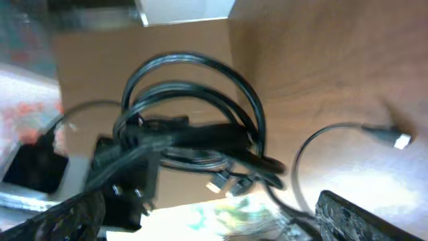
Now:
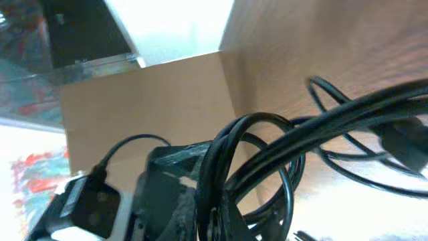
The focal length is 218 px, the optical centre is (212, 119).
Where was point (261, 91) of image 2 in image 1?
[268, 65]
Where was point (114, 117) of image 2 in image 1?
[110, 74]
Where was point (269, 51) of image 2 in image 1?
[285, 22]
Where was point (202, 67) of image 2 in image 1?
[208, 33]
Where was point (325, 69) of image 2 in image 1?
[343, 48]
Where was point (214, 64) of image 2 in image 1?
[220, 31]
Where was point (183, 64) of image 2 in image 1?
[189, 27]
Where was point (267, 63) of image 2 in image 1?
[279, 35]
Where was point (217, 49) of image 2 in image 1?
[226, 16]
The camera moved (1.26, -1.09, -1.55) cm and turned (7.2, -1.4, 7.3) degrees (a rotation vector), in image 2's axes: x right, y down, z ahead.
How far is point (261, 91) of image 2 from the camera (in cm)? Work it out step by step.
Same point in image 1: (268, 65)
Lens distortion: small
With the camera's turn undone = (268, 65) rotated by (-7.2, 1.4, -7.3) degrees = (267, 86)
Parallax in x = 267 − 261 = 6 px, too small to triangulate
Depth ≈ 65.9 cm
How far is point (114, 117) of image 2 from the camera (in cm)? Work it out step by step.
Same point in image 1: (110, 74)
Lens distortion: small
With the camera's turn undone = (110, 74) rotated by (-7.2, 1.4, -7.3) degrees = (115, 115)
Parallax in y = 115 − 117 = -2 px, too small to triangulate
Depth ≈ 97.2 cm
